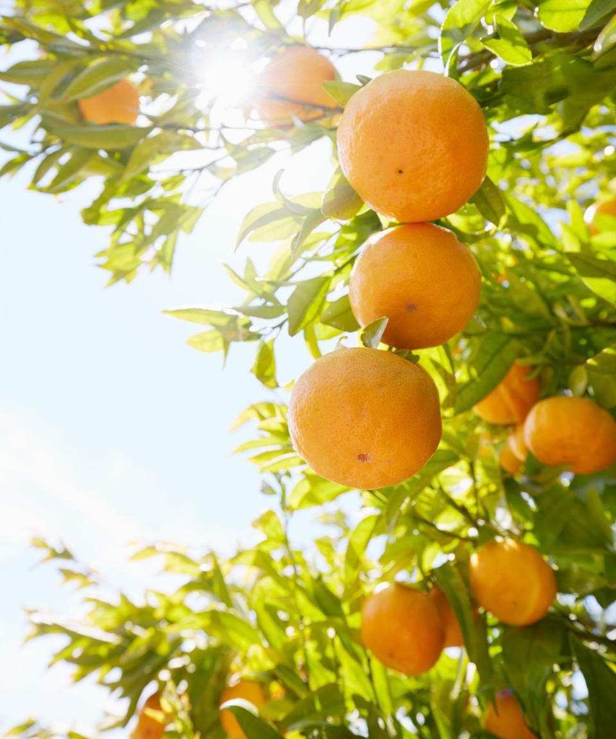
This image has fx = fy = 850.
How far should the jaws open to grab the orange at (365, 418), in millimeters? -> 67 mm
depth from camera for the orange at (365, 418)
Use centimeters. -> 40.6 cm
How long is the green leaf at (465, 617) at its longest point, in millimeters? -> 81 mm
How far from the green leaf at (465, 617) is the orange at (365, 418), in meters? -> 0.207 m
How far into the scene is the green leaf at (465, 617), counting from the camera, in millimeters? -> 545 mm
